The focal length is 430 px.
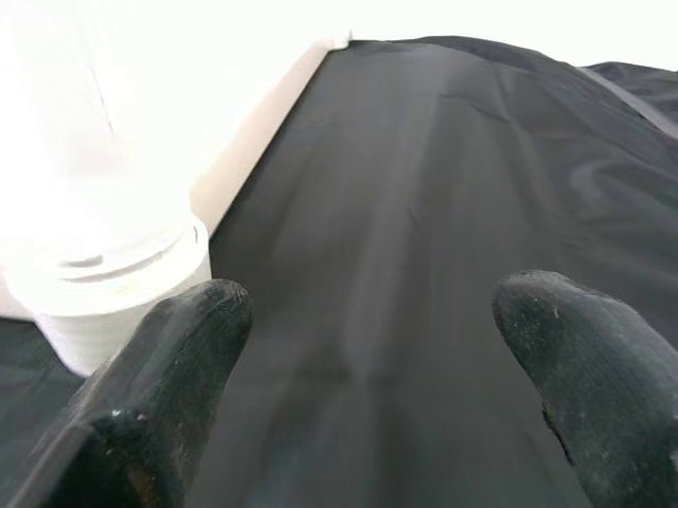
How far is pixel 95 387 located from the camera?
6.1cm

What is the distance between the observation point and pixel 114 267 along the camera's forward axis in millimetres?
119

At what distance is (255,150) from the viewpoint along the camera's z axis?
261 mm

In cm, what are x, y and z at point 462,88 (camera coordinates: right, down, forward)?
(11.2, -13.9, 37.4)

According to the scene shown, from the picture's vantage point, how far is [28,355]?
142 millimetres

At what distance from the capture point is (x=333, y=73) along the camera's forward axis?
0.403 metres

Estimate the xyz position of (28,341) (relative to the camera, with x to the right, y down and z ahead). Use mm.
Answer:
(-106, 33, 146)

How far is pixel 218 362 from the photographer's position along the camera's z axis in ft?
0.272

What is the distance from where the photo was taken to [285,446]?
0.127 meters

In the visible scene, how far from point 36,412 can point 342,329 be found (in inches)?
4.02

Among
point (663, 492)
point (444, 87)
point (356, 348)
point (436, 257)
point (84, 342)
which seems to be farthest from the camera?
point (444, 87)

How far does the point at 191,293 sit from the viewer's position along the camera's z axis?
84 millimetres

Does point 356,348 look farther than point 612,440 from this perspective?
Yes

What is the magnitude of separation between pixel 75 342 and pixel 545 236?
21.7 cm

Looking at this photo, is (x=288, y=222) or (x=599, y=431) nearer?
(x=599, y=431)

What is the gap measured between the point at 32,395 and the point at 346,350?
0.335ft

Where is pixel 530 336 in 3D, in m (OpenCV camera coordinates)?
(0.040, 0.019, 0.087)

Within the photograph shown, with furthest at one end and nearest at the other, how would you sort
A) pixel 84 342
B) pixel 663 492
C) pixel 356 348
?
1. pixel 356 348
2. pixel 84 342
3. pixel 663 492

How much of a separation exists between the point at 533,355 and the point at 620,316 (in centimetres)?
2.1

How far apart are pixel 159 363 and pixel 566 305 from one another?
7.0cm

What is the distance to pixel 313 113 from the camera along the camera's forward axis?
0.326 metres

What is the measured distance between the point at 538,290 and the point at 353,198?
0.530 feet
